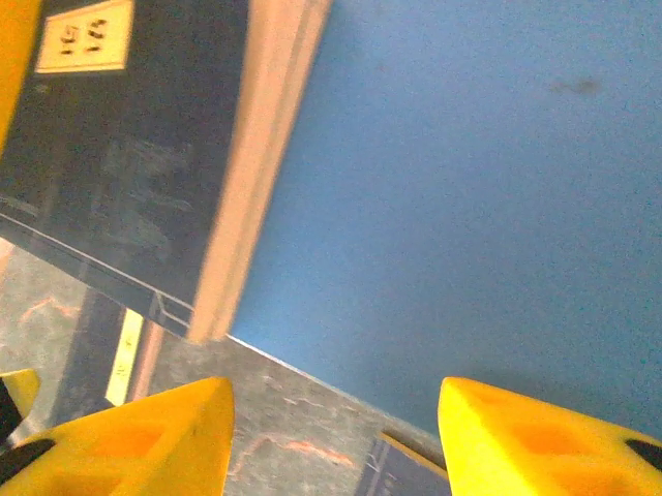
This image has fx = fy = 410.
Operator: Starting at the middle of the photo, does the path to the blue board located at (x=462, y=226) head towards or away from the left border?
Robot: away from
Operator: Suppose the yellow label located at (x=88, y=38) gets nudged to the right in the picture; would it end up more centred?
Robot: yes
